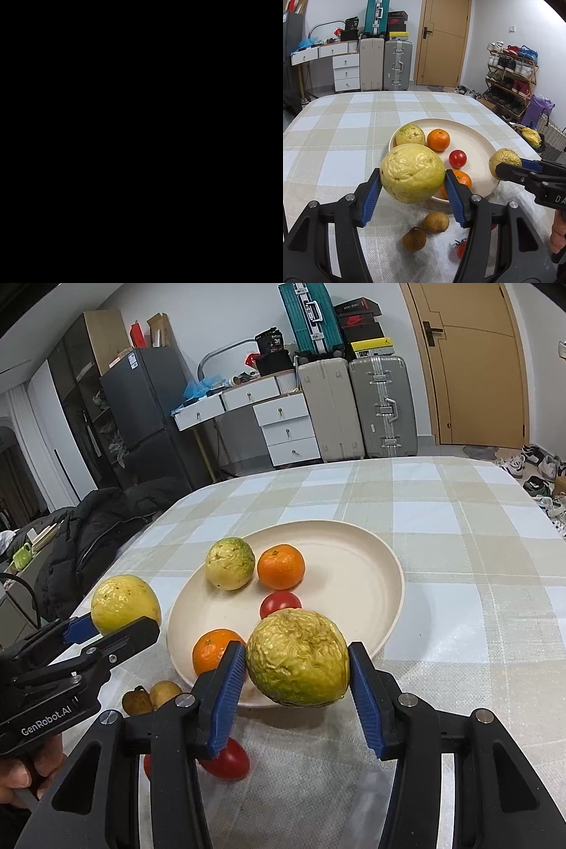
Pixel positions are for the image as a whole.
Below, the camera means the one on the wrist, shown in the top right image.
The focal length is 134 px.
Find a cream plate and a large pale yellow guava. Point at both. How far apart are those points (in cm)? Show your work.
Cream plate: pixel (478, 139), depth: about 29.1 cm
Large pale yellow guava: pixel (412, 172), depth: about 9.4 cm
Gap in the image plane: about 15.5 cm
Depth gap = 29.1 - 9.4 = 19.7 cm
Straight-line distance = sqrt(gap in the image plane^2 + depth gap^2) = sqrt(15.5^2 + 19.7^2) = 25.1 cm
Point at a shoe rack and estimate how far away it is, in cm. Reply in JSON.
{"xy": [510, 71], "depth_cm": 121.9}
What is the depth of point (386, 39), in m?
1.346
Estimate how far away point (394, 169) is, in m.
0.098
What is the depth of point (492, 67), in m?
1.448
